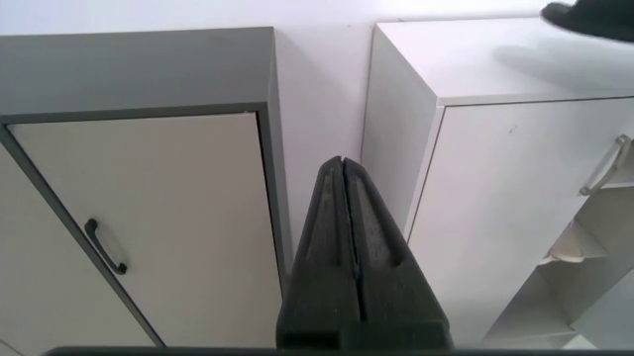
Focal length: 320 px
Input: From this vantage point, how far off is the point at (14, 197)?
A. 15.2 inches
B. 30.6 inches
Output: A
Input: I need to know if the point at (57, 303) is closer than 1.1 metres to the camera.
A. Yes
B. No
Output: A
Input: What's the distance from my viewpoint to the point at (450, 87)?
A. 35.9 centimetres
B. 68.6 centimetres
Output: A
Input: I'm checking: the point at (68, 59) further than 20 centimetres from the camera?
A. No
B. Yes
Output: B
